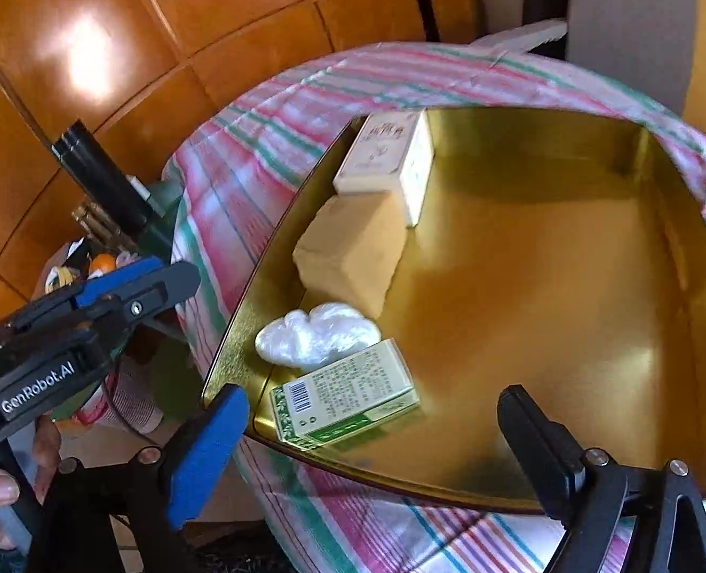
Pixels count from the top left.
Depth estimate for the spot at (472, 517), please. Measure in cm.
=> 12.4
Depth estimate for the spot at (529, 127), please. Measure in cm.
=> 22.9
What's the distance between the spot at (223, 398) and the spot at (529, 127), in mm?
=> 293
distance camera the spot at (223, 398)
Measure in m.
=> 0.099
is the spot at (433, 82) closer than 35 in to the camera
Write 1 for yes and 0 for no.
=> 1
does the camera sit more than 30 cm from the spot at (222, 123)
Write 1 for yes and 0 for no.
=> 1
